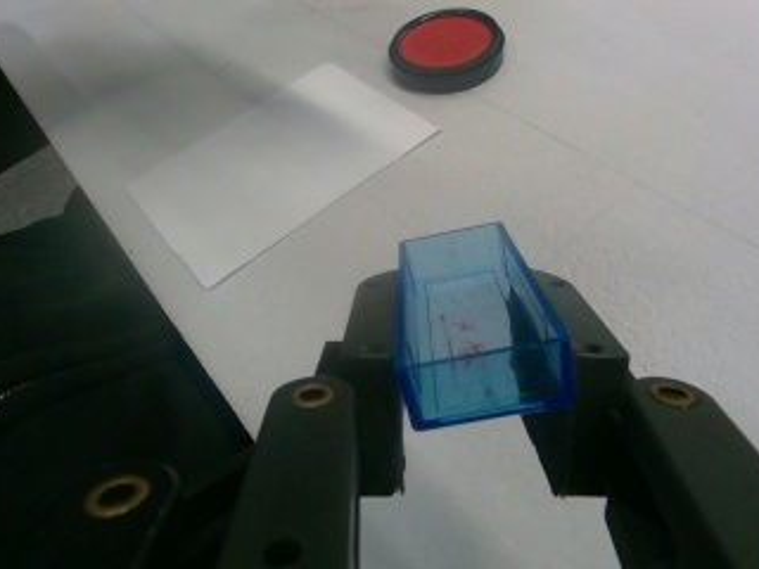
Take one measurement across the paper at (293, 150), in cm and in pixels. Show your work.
Actual size ≈ 14.4 cm
Edge pixels: (167, 238), (378, 93)
Apparent size = √((378 − 167)² + (238 − 93)²) = 256 px
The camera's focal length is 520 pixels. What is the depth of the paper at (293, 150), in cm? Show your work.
Depth = focal length × actual size ÷ apparent size = 520 × 14.4 ÷ 256 = 29.2 cm
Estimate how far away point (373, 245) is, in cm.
24.1
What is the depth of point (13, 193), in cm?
122.6
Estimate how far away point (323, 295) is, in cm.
22.9
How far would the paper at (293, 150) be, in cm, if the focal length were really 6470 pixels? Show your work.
Depth = focal length × actual size ÷ apparent size = 6470 × 14.4 ÷ 256 = 363.9 cm
